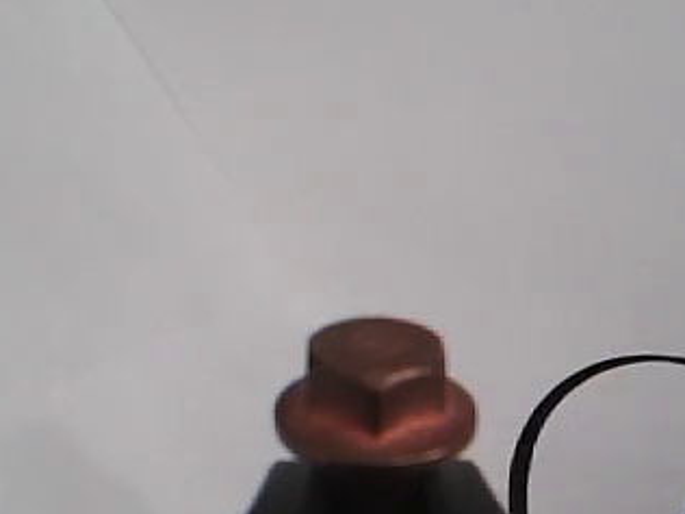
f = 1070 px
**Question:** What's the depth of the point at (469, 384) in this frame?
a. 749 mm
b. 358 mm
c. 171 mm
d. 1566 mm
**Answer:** a

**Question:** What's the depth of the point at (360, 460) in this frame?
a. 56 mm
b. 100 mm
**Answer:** b

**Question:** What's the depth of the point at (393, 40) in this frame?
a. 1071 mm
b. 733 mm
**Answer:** b

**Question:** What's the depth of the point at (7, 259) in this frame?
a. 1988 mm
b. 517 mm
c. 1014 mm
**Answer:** b

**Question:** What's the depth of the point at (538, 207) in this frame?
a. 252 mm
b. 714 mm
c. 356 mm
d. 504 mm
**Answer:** b

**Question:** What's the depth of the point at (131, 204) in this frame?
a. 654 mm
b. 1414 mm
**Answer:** a

